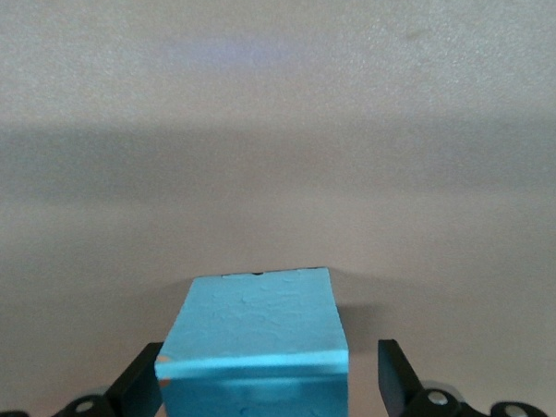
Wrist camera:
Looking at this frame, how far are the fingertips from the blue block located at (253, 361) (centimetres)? 5.5
